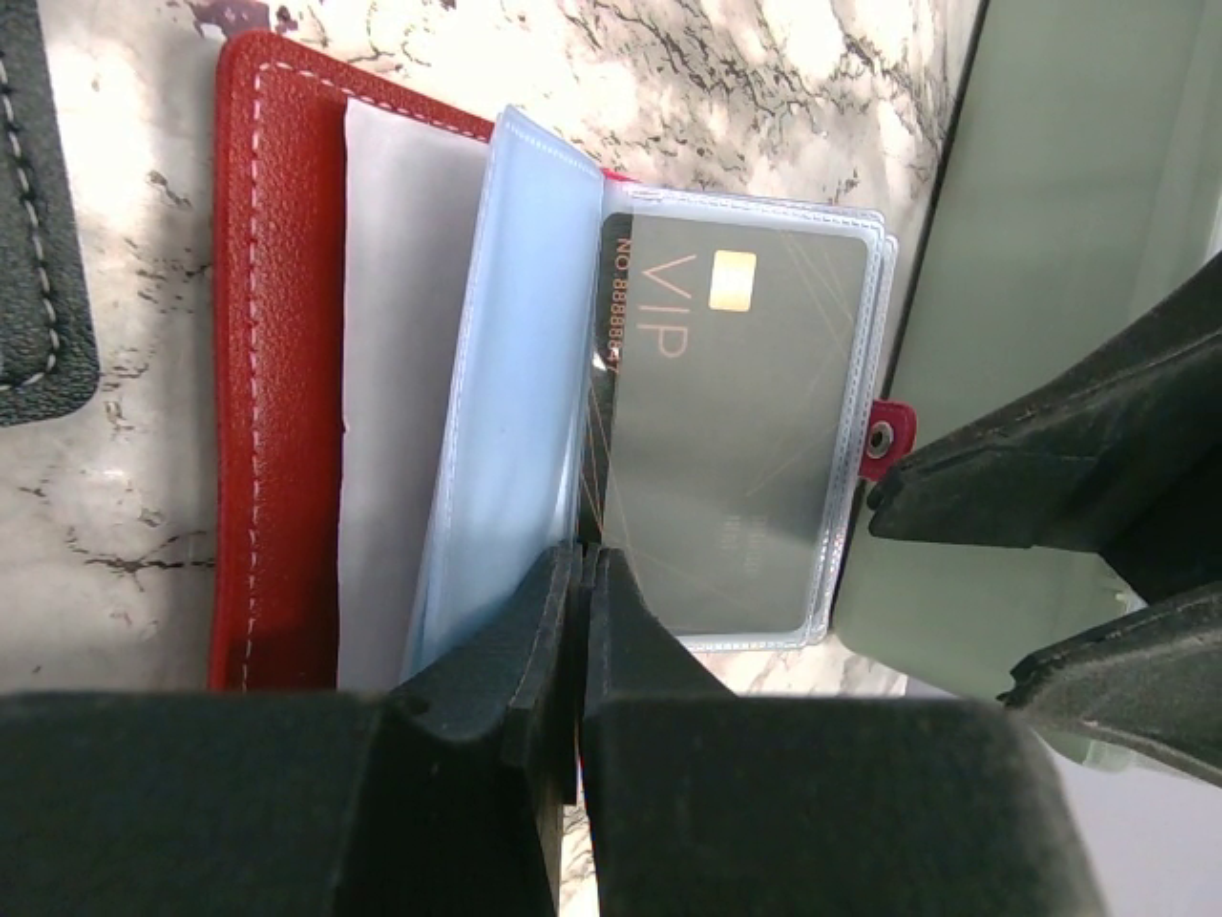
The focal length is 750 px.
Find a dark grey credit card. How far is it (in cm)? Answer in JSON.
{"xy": [722, 319], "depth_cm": 14.3}
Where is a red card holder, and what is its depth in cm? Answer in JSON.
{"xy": [281, 94], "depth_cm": 8.1}
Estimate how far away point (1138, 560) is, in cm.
17.8
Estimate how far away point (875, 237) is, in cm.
15.0
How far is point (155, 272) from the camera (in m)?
0.081
